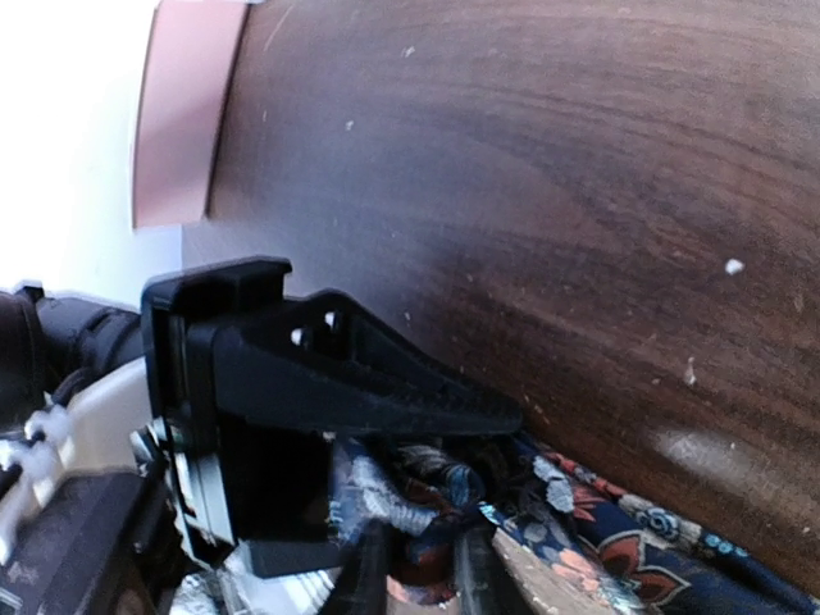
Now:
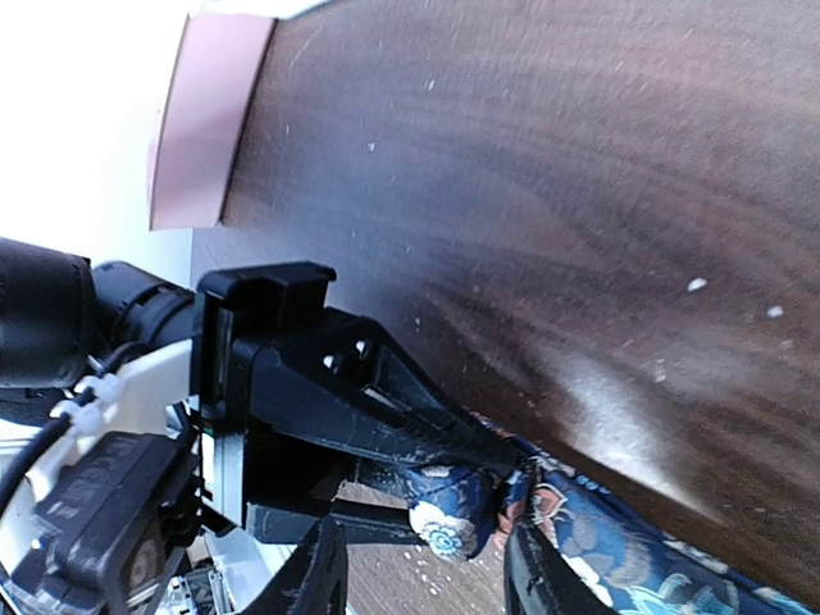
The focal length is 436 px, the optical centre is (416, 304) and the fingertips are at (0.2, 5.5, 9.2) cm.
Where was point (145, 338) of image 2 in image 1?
[99, 365]
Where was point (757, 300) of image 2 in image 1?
[808, 284]
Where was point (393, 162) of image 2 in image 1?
[374, 140]
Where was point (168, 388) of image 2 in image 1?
[128, 413]
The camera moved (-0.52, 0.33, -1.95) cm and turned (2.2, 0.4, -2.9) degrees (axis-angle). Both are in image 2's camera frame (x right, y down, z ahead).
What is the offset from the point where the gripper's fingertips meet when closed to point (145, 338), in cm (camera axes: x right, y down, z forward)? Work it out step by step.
In image 1: (99, 365)
Lens distortion: too large to triangulate
Estimated depth ≈ 14.1 cm
Right of the camera ≈ -10.2 cm
Down from the camera ≈ 1.3 cm
From the fingertips = (right, down, depth) - fingertips = (-10.2, 1.3, 14.1) - (0.2, 5.5, 9.2) = (-10.4, -4.2, 4.9) cm
Between the fingers? no
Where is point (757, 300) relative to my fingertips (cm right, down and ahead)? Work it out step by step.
In image 1: (808, 284)
Lens distortion: too large to triangulate
Estimated depth ≈ 8.0 cm
Right of the camera ≈ 8.0 cm
Down from the camera ≈ -0.1 cm
From the fingertips = (right, down, depth) - fingertips = (8.0, -0.1, 8.0) - (0.2, 5.5, 9.2) = (7.8, -5.6, -1.2) cm
Between the fingers? no
